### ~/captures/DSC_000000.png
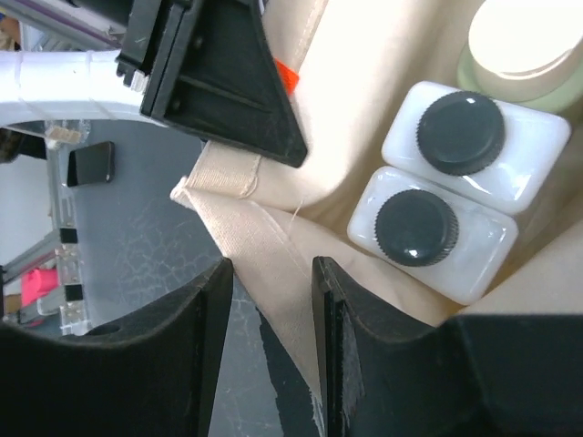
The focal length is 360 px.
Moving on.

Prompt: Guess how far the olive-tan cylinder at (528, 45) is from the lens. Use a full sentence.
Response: The olive-tan cylinder at (528, 45) sits 159 mm from the camera.

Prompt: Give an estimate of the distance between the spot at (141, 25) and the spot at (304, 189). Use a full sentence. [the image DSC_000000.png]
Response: In the real scene, the spot at (141, 25) and the spot at (304, 189) are separated by 111 mm, point to point.

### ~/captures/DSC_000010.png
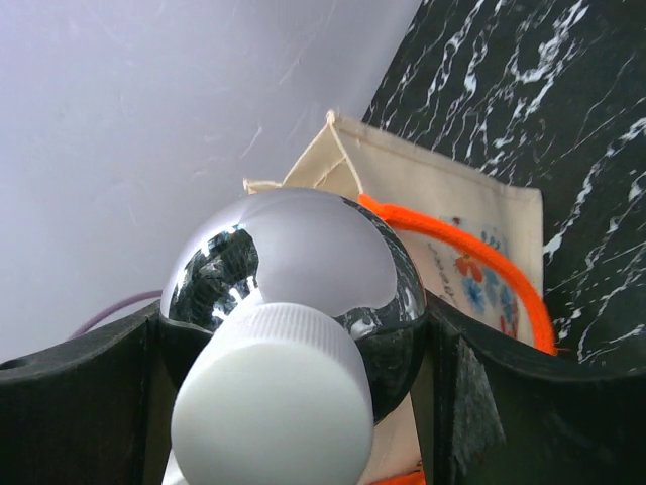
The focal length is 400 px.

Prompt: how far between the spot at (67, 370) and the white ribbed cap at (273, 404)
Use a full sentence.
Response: From the spot at (67, 370) to the white ribbed cap at (273, 404) it is 36 mm.

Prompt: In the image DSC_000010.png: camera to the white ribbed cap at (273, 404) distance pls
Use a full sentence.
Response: In camera coordinates, the white ribbed cap at (273, 404) has a depth of 69 mm.

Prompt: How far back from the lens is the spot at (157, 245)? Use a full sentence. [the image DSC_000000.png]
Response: The estimated depth of the spot at (157, 245) from the camera is 538 mm.

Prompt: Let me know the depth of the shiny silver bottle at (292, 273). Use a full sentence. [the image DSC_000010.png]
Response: Relative to the camera, the shiny silver bottle at (292, 273) sits at a depth of 96 mm.

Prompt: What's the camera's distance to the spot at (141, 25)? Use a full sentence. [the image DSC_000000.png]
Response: The distance between the camera and the spot at (141, 25) comes out to 147 mm.

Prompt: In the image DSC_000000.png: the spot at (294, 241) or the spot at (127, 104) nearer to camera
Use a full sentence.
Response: Of the spot at (127, 104) and the spot at (294, 241), the one nearer the lens is the spot at (294, 241).

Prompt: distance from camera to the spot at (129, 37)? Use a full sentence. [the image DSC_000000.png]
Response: The photo places the spot at (129, 37) at a depth of 149 mm.

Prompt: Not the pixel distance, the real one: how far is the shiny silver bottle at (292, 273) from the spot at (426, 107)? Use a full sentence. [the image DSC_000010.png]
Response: Measured point to point, the shiny silver bottle at (292, 273) and the spot at (426, 107) are 520 mm apart.

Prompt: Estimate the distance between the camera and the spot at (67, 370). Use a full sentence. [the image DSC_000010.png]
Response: Seen from the camera, the spot at (67, 370) lies at a depth of 67 mm.

